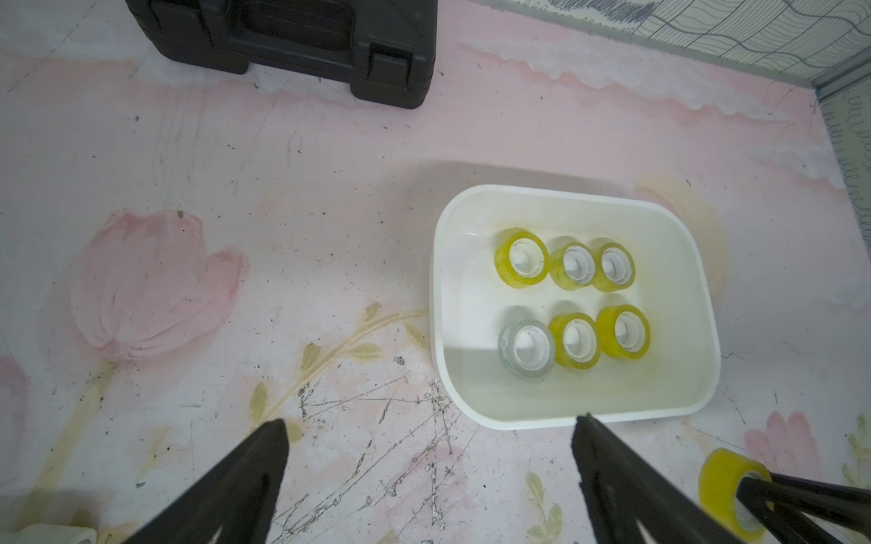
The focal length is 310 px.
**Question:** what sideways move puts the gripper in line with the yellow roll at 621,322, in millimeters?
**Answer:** right by 194 millimeters

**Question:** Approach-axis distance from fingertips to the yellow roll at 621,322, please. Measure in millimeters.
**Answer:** about 190 millimeters

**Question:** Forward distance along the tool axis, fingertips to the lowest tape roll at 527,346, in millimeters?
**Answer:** about 156 millimeters

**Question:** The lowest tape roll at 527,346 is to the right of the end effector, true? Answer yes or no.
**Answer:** yes

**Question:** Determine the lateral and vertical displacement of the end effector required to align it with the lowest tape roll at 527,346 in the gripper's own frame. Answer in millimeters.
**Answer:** right by 89 millimeters, down by 101 millimeters

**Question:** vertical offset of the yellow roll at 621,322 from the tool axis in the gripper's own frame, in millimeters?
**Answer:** down by 101 millimeters

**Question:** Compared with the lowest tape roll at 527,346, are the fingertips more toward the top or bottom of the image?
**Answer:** bottom

